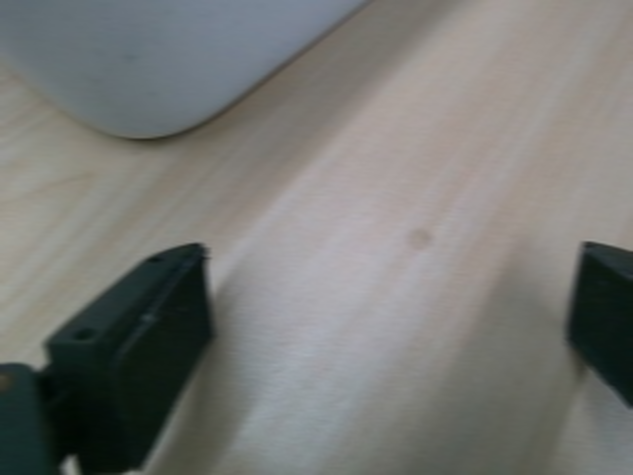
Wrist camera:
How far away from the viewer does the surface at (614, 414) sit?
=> It's roughly 0.089 m from the lens.
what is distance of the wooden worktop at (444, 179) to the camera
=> It's 0.120 m away.
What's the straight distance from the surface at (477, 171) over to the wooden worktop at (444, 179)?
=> Roughly 0.011 m.
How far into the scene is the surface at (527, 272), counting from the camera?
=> That's 0.106 m.
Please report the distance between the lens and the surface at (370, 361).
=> It's 0.098 m away.
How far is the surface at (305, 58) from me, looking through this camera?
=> Approximately 0.145 m.
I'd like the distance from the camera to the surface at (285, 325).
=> About 0.103 m.
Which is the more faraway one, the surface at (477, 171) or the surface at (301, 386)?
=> The surface at (477, 171) is more distant.
